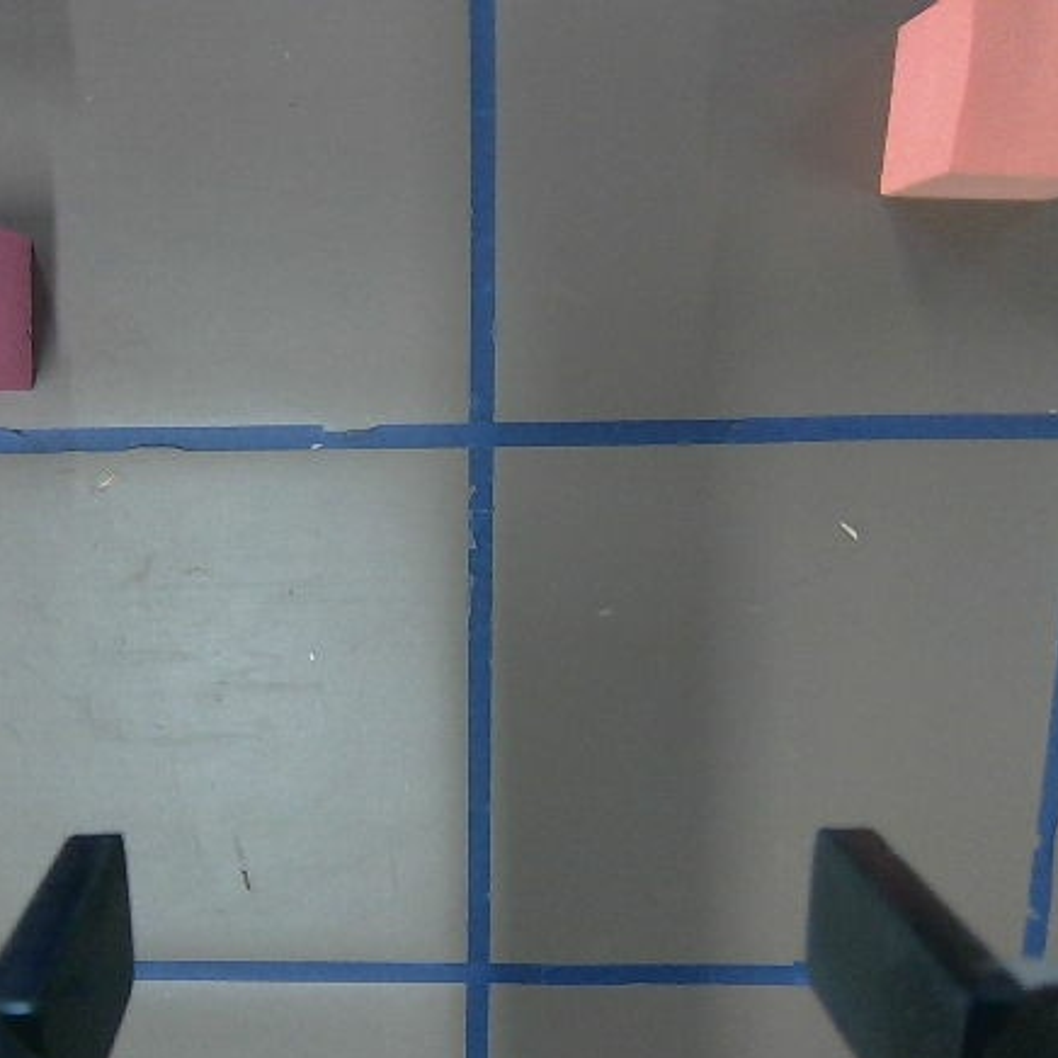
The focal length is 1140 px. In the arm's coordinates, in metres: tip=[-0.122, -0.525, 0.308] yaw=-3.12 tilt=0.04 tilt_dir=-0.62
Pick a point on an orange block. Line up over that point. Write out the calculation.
Orange block: at (1015, 103)
Where the gripper would land: (453, 534)
Offset right in the image ≈ 0.182 m
Offset up in the image ≈ 0.148 m
Image right, in the arm's axes = (cos(yaw), sin(yaw)) = (cos(-3.12), sin(-3.12)) = (-1.000, -0.022)
Image up, in the arm's axes = (-sin(yaw), cos(yaw)) = (0.022, -1.000)
Move = offset right * image right + offset up * image up = 0.182 * (-1.000, -0.022) + 0.148 * (0.022, -1.000) = (-0.179, -0.152) m
New position = tip + move = (-0.122, -0.525) + (-0.179, -0.152) = (-0.301, -0.677) m
Length of the move = sqrt((-0.179)^2 + (-0.152)^2) = 0.235 m
Lined up already (within 0.02 m)? 0.235 >= 0.02, so no
